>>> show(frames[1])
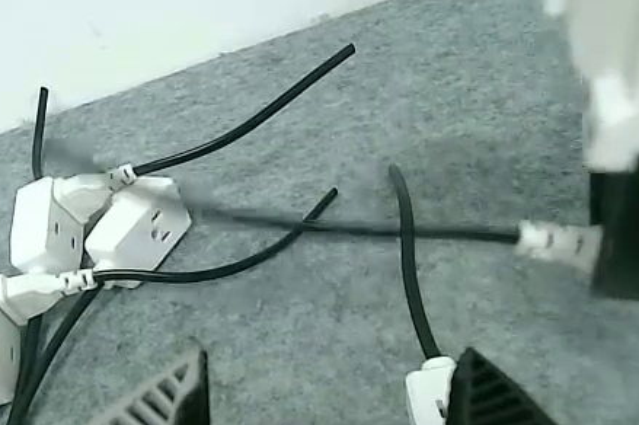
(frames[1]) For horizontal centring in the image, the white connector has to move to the right.
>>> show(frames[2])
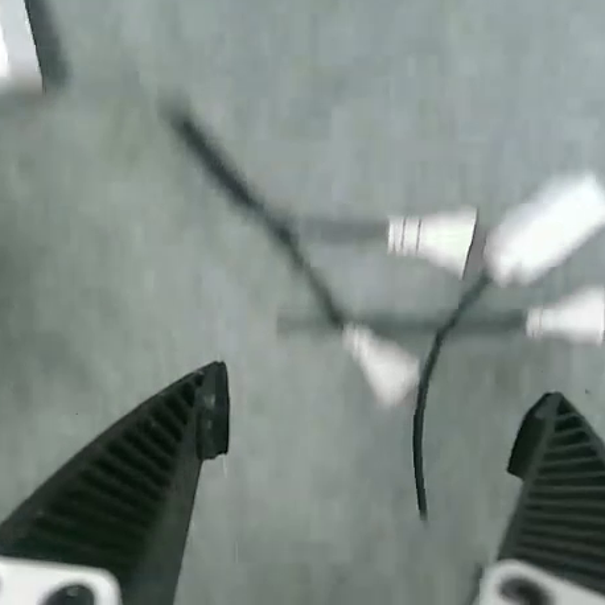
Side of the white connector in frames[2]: right.
